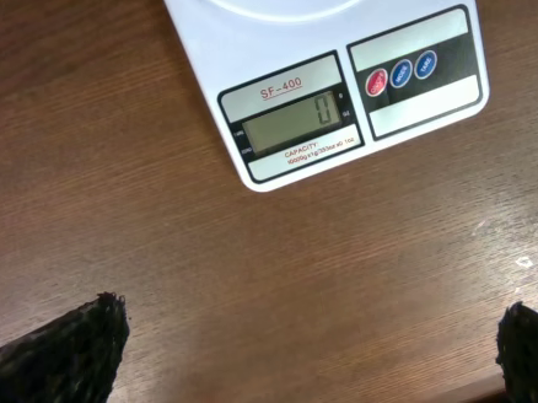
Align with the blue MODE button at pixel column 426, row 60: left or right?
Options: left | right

right

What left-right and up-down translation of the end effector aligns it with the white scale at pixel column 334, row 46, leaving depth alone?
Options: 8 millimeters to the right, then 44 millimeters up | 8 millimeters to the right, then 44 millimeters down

8 millimeters to the right, then 44 millimeters up

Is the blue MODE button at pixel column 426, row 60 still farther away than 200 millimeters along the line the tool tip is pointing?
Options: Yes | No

No

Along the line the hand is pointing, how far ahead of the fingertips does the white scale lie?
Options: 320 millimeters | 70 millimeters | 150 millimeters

150 millimeters

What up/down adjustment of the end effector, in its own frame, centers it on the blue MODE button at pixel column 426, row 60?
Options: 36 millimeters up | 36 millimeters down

36 millimeters up

